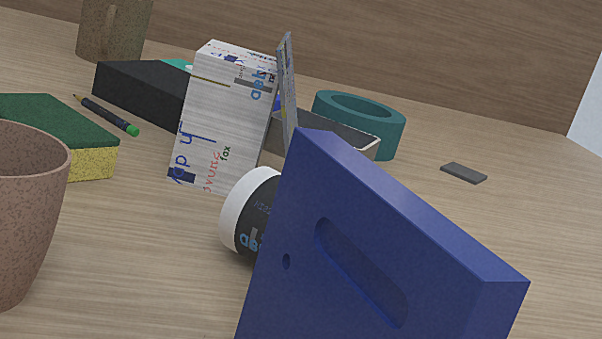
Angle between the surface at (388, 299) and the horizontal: 90 degrees
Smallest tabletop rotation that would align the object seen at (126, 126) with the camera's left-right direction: 40 degrees
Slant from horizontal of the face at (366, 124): 90 degrees
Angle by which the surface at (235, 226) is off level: 86 degrees
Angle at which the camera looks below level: 18 degrees
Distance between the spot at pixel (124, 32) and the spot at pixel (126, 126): 9.7 in
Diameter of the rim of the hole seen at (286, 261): 0.3 in
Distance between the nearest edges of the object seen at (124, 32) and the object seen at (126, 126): 5.5 in
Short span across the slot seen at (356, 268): 0.6 in
